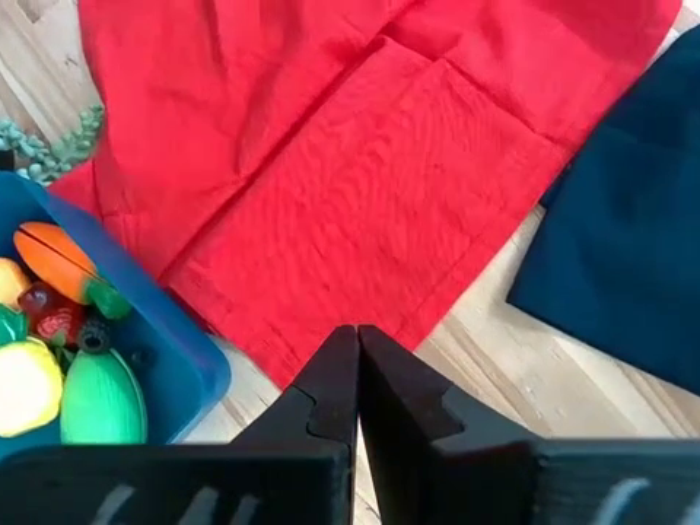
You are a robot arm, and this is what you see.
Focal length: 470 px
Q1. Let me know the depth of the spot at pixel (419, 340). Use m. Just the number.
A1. 0.288

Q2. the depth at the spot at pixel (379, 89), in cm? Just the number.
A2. 30.4

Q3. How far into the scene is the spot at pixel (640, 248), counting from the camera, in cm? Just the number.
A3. 27.7

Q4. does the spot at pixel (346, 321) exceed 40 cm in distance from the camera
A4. no

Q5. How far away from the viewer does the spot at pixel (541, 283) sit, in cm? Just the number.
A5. 28.2

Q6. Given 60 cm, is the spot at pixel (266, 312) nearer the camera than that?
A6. yes

